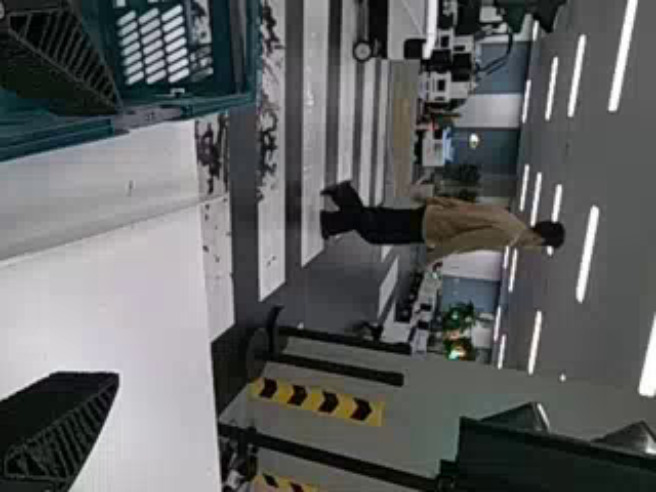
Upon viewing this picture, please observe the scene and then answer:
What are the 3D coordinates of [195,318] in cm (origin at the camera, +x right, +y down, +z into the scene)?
(-19.4, 10.7, 63.6)

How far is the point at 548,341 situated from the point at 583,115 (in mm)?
3540

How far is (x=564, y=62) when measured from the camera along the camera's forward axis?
867.3 cm

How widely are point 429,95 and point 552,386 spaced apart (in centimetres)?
709.2

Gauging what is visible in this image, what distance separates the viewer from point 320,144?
3.529 metres

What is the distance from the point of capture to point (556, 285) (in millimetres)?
7477

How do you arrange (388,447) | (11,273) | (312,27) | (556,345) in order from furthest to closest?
(556,345) > (312,27) > (388,447) > (11,273)

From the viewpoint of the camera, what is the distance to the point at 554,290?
755.1 cm

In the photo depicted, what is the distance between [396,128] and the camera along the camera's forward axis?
682.0cm

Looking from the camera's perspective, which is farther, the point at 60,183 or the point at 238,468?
the point at 238,468

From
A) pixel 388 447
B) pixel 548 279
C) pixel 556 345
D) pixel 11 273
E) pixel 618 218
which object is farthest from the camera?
pixel 548 279

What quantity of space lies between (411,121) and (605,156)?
9.638ft

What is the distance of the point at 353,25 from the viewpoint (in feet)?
13.492

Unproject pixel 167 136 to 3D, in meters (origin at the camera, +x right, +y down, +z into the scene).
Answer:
(-0.199, -0.136, 0.532)

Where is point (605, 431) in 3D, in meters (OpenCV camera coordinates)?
(1.435, 0.967, 2.442)

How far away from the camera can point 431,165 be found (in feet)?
29.922

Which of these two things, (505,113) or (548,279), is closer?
(548,279)

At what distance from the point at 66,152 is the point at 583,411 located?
295.1 cm

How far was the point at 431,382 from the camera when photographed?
282.8cm

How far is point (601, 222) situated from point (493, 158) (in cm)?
935.5

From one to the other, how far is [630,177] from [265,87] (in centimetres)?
419.5

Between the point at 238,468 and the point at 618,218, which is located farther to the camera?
the point at 618,218

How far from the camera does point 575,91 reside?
24.878ft
